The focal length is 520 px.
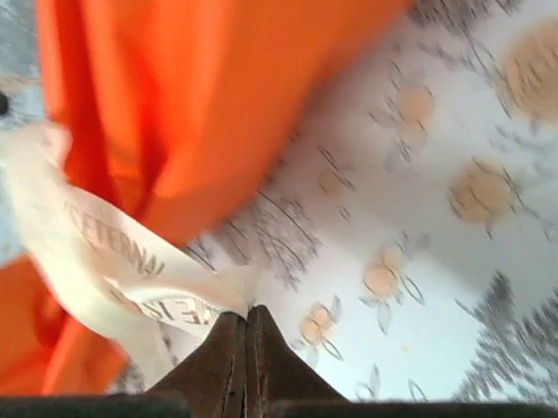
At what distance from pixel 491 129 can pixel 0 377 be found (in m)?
0.22

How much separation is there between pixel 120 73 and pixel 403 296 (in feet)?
0.39

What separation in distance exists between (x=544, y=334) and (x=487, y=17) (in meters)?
0.10

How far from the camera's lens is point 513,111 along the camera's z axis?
0.521 ft

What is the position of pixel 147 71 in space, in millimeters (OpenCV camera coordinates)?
(-42, -44, 167)

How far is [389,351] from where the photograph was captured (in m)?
0.18

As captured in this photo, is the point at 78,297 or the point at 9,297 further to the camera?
the point at 9,297

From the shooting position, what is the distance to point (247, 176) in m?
0.19

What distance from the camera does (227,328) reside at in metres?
0.12

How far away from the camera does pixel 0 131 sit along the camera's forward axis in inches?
10.65

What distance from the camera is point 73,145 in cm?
18.7

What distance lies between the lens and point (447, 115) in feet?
0.57

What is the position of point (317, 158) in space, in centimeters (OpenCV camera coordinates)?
(1.5, -1.9, 20.6)

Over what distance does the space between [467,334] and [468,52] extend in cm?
8.9

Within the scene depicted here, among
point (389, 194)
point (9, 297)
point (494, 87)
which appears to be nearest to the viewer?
point (494, 87)

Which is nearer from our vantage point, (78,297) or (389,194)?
(78,297)

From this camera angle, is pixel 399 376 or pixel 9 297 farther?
pixel 9 297

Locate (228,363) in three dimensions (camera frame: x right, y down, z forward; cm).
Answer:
(-0.9, 2.9, 9.6)

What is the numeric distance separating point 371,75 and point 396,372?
0.11 m

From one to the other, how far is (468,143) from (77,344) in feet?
0.57

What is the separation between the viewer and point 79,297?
6.42 inches

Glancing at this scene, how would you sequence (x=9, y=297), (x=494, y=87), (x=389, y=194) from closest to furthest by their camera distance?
1. (x=494, y=87)
2. (x=389, y=194)
3. (x=9, y=297)

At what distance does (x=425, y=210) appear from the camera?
175 millimetres
